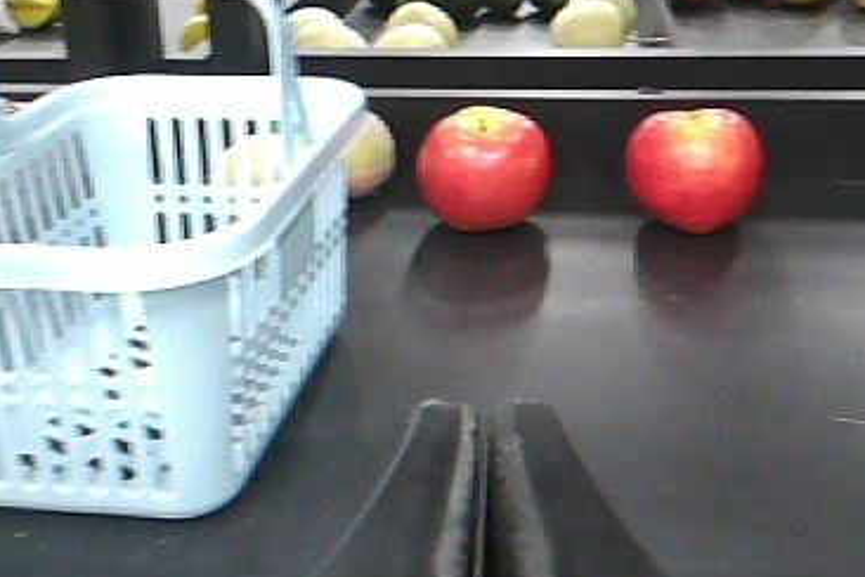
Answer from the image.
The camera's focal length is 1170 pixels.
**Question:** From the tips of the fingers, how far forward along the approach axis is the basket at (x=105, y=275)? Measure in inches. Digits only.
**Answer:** 13.3

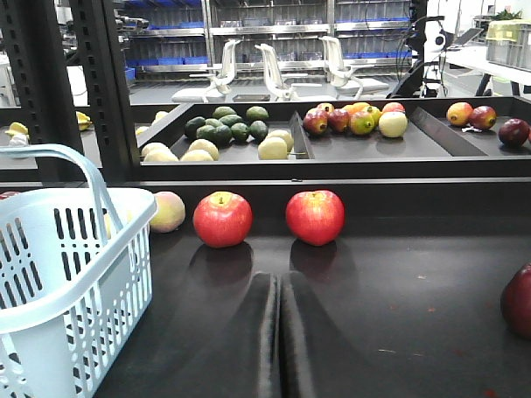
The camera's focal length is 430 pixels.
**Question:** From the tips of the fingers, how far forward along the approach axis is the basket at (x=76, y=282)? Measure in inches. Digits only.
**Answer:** 8.6

